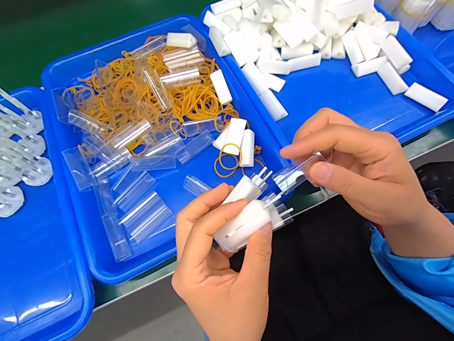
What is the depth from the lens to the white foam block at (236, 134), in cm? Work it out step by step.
Edge pixels: (239, 118), (230, 154)
True span across the line of sight ≈ 4.6 cm
Span in the image = √((239 − 230)² + (154 − 118)²) = 37 px
Focal length ≈ 240 px
Distance = focal length × true span ÷ span in the image = 240 × 4.6 ÷ 37 = 29.8 cm
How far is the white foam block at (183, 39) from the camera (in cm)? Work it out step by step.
Edge pixels: (166, 38), (196, 41)
True span across the line of sight ≈ 4.4 cm
Span in the image = √((196 − 166)² + (41 − 38)²) = 30 px
Distance = focal length × true span ÷ span in the image = 240 × 4.4 ÷ 30 = 35.2 cm
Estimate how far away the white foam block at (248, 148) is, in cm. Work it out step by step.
Edge pixels: (248, 129), (246, 167)
True span across the line of sight ≈ 4.9 cm
Span in the image = √((248 − 246)² + (167 − 129)²) = 38 px
Distance = focal length × true span ÷ span in the image = 240 × 4.9 ÷ 38 = 30.9 cm
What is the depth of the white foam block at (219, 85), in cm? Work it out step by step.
Edge pixels: (214, 71), (227, 104)
True span across the line of sight ≈ 4.9 cm
Span in the image = √((227 − 214)² + (104 − 71)²) = 35 px
Distance = focal length × true span ÷ span in the image = 240 × 4.9 ÷ 35 = 33.6 cm
